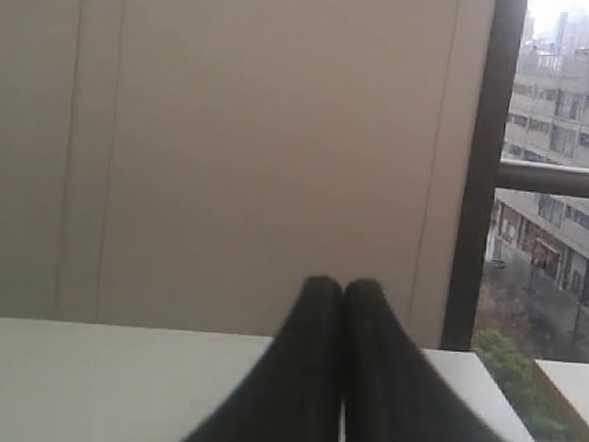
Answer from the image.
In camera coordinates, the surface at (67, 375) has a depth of 641 millimeters.
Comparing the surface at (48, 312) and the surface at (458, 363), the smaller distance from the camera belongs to the surface at (458, 363).
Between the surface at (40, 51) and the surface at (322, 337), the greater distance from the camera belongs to the surface at (40, 51).
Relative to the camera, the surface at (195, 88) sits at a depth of 842 millimeters.
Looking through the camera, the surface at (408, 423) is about 75 millimeters away.
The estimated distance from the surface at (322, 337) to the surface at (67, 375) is 595 millimeters.
